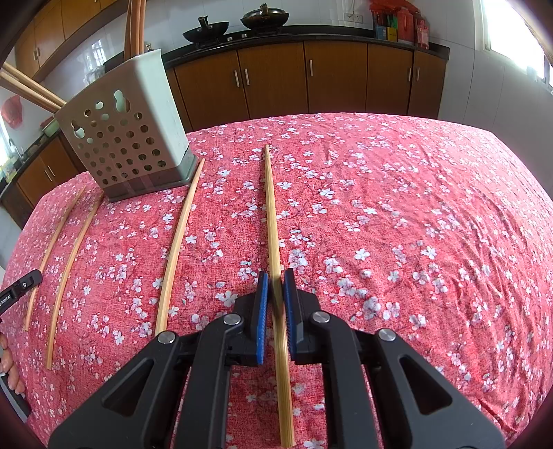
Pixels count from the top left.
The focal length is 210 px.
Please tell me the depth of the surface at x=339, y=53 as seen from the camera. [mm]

The distance from the camera to the surface at x=339, y=53 comes out to 942 mm.

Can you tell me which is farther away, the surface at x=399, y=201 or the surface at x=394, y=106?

Given the surface at x=399, y=201 and the surface at x=394, y=106, the farther one from the lens is the surface at x=394, y=106.

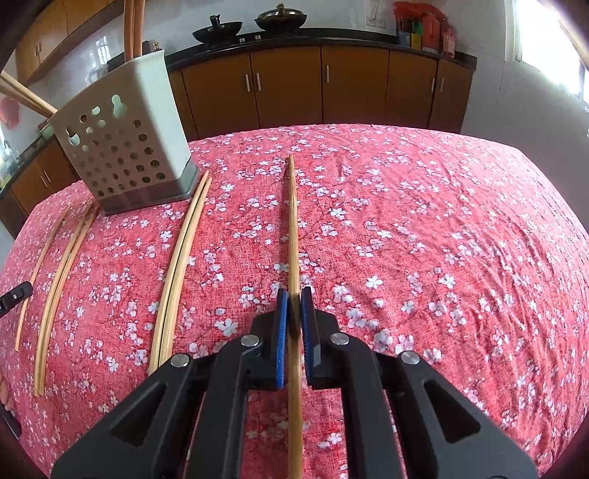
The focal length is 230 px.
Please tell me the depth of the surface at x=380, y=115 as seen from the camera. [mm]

The distance from the camera to the surface at x=380, y=115 comes out to 1247 mm.

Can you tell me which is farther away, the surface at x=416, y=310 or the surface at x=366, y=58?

Given the surface at x=416, y=310 and the surface at x=366, y=58, the farther one from the lens is the surface at x=366, y=58.

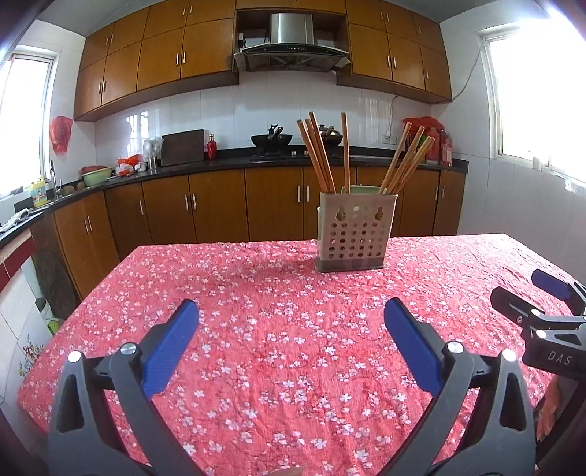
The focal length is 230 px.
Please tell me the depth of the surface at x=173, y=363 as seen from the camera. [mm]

The distance from the camera to the surface at x=173, y=363 comes out to 74 mm.

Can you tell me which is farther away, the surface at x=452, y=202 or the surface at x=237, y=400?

Given the surface at x=452, y=202 and the surface at x=237, y=400, the farther one from the lens is the surface at x=452, y=202.

